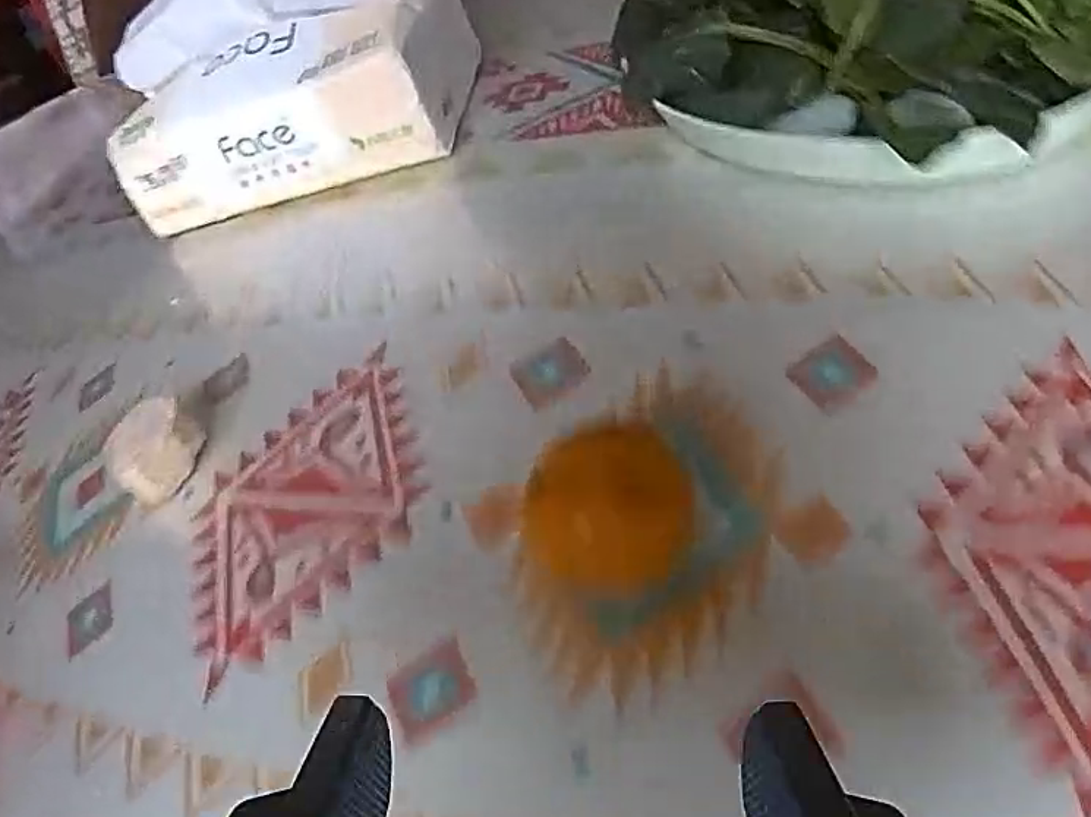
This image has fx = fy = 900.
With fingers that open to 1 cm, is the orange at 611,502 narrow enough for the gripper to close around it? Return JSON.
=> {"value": false}
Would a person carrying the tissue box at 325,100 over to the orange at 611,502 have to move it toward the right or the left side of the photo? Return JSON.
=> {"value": "right"}
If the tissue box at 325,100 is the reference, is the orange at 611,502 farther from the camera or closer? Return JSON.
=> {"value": "closer"}
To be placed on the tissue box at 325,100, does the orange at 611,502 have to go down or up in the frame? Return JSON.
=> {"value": "up"}
